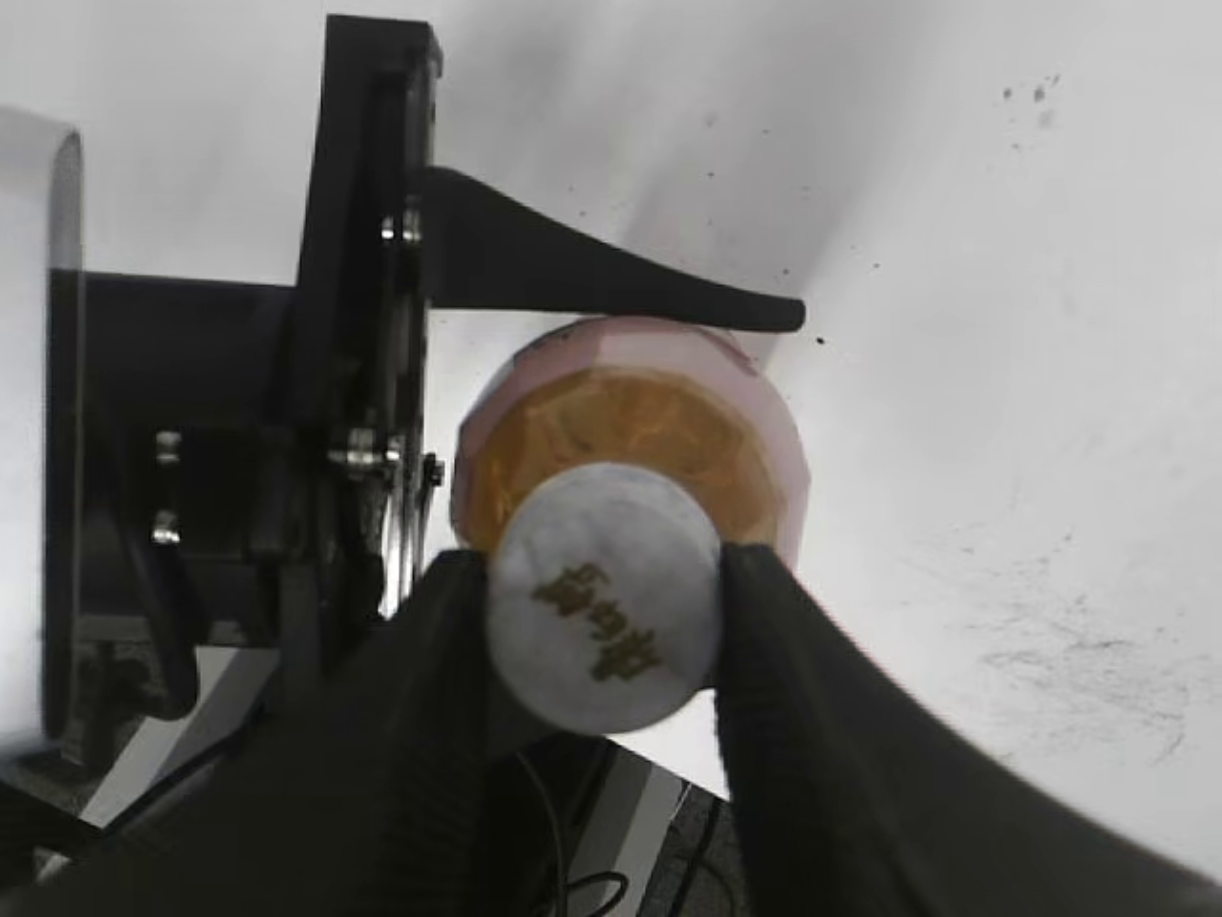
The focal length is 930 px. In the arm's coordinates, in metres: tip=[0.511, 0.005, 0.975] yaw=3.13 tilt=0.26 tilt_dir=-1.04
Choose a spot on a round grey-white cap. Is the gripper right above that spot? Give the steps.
Round grey-white cap: pixel (606, 598)
Going straight down, the gripper lands at: (606, 619)
Offset right in the picture ≈ 0.001 m
Offset up in the picture ≈ 0.008 m
Picture right, in the arm's axes = (cos(yaw), sin(yaw)) = (cos(3.13), sin(3.13)) = (-1.000, 0.012)
Picture up, in the arm's axes = (-sin(yaw), cos(yaw)) = (-0.012, -1.000)
Move = offset right * picture right + offset up * picture up = 0.001 * (-1.000, 0.012) + 0.008 * (-0.012, -1.000) = (-0.001, -0.008) m
Target = tip + move = (0.511, 0.005) + (-0.001, -0.008) = (0.510, -0.003) m
Length of the move = sqrt((-0.001)^2 + (-0.008)^2) = 0.008 m
Lined up (within 0.02 m)? 0.008 < 0.02, so yes
